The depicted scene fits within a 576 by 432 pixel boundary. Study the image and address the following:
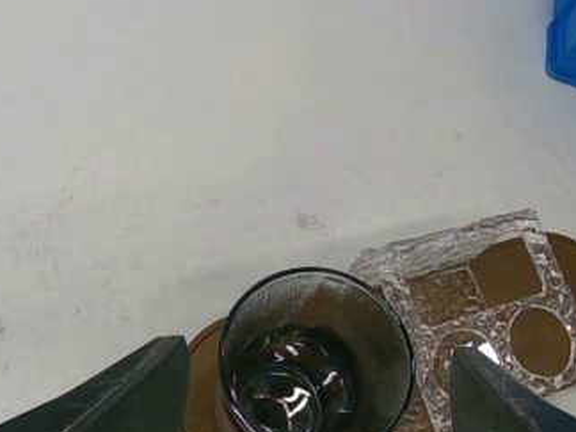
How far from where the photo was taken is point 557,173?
0.53 m

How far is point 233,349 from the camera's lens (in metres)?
0.29

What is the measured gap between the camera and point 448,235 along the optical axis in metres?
0.35

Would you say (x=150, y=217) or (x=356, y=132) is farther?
(x=356, y=132)

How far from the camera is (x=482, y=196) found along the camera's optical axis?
1.644 ft

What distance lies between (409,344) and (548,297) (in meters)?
0.10

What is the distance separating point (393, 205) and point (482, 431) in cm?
37.6

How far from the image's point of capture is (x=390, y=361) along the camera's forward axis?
0.30 m

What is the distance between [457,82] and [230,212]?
0.21m

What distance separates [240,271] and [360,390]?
14.2cm

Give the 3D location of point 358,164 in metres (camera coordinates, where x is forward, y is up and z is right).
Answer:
(0.488, 0.035, 0.049)

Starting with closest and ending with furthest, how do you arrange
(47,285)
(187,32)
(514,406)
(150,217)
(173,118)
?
(514,406)
(47,285)
(150,217)
(173,118)
(187,32)

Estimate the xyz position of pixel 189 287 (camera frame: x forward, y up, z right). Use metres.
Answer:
(0.423, -0.043, -0.059)

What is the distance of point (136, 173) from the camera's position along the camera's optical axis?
0.45 meters

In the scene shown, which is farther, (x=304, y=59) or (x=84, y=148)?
(x=304, y=59)

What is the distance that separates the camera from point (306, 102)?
0.50 metres

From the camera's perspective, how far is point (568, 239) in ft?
1.54

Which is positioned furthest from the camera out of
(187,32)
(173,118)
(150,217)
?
(187,32)

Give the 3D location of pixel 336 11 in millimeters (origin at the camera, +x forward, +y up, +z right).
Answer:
(544, 154, 38)

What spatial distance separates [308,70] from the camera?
0.51 meters

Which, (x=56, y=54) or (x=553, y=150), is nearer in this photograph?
(x=56, y=54)

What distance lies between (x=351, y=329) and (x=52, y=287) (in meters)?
0.19

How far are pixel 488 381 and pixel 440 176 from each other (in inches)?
15.65
